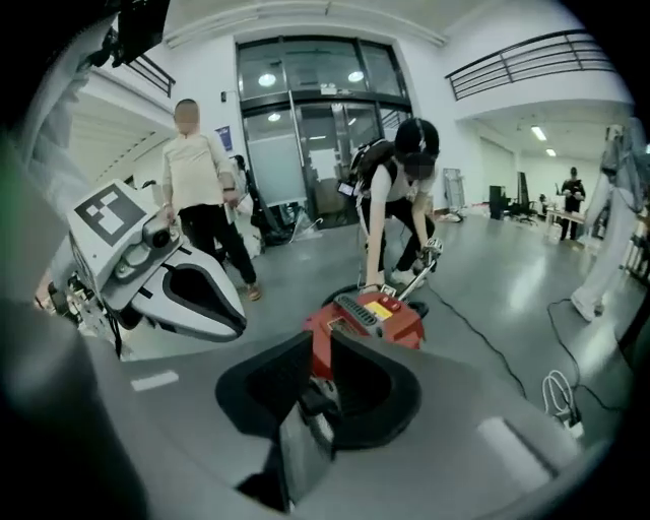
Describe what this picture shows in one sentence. A wide-angle gripper view of a bright indoor hall shows a person in a black cap bending over a red machine while others stand around.
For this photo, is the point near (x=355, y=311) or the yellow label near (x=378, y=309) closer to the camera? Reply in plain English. Closer: the point near (x=355, y=311)
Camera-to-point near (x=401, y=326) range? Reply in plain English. Estimated at 0.28 metres.
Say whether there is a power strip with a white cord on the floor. Yes, on the right.
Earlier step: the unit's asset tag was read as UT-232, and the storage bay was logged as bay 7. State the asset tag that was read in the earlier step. The asset tag was read as UT-232.
